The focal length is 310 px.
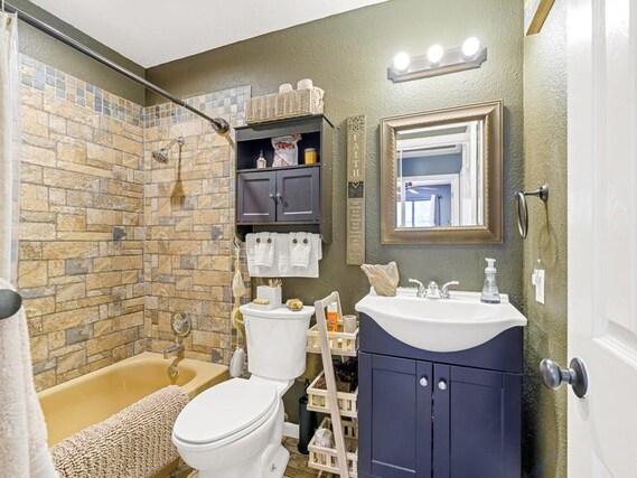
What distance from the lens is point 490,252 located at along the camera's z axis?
1.59 meters

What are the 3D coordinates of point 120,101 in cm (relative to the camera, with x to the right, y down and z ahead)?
(-151, -105, 235)

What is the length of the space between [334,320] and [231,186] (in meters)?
1.21

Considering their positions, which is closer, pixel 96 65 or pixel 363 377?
pixel 363 377

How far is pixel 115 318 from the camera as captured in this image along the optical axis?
7.51 ft

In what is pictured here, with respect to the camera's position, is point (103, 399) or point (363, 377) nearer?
point (363, 377)

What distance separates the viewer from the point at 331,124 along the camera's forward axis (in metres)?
1.92

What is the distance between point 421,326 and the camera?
1268 mm

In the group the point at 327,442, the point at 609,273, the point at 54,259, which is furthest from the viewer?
the point at 54,259

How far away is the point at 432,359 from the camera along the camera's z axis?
51.6 inches

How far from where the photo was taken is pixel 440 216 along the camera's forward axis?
1686 mm

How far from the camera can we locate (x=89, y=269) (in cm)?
212

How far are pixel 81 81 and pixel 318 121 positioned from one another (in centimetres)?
169

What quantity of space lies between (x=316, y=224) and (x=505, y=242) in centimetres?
102

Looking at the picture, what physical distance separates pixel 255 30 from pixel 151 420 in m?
2.42

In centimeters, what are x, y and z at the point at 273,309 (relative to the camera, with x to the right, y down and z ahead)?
(-27, 43, 189)

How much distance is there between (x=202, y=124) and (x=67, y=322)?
162cm

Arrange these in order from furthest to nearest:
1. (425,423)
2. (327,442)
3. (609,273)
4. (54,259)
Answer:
1. (54,259)
2. (327,442)
3. (425,423)
4. (609,273)

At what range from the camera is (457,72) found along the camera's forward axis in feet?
5.43

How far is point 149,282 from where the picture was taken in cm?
249

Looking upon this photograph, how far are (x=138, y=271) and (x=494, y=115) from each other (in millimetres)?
2662

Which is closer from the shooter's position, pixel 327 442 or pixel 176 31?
pixel 327 442

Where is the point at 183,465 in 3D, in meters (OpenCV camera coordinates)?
(-0.78, 1.31, 1.78)
